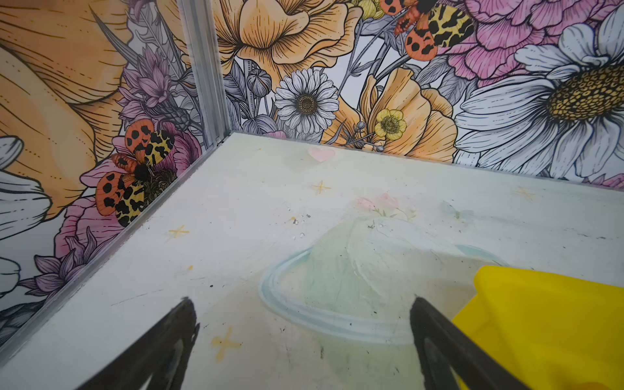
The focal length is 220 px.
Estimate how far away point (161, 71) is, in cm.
33.8
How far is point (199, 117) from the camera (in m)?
0.444
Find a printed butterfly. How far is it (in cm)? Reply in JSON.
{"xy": [120, 191], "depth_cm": 30.2}
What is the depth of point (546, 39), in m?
0.313
